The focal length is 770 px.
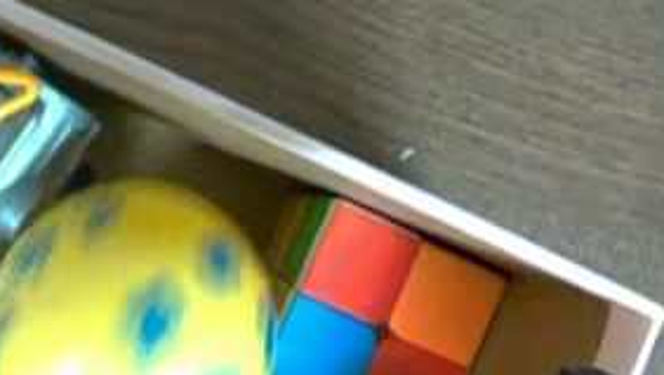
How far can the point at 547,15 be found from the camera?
0.876 ft

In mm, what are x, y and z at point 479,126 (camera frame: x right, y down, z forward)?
(47, -21, 262)

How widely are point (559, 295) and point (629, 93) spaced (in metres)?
0.12

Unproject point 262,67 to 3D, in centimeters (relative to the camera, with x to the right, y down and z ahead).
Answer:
(-2.2, -3.8, 24.2)

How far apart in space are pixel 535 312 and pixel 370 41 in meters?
0.10

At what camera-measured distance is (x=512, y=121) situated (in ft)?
0.87

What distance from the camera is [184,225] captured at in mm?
174

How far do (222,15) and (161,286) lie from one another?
0.348 ft

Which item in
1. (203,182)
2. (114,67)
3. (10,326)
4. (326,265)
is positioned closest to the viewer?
(114,67)

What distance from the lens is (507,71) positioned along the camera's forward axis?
0.866 ft

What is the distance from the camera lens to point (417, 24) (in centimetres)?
25.5

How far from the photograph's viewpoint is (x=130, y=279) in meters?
0.16

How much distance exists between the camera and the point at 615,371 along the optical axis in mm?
163

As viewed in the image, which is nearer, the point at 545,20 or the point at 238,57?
the point at 238,57

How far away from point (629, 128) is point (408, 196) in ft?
0.50

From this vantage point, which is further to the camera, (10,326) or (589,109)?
(589,109)

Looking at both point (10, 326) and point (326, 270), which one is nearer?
point (10, 326)

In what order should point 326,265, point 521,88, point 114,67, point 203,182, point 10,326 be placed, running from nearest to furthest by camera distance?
point 114,67, point 10,326, point 326,265, point 203,182, point 521,88

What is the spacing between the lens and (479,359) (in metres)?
0.21

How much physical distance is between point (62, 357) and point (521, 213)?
0.538ft

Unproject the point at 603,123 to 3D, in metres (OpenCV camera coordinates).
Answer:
(0.089, -0.022, 0.274)

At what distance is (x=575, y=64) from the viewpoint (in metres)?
0.27

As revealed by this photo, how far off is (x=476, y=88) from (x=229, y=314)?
12.9 cm
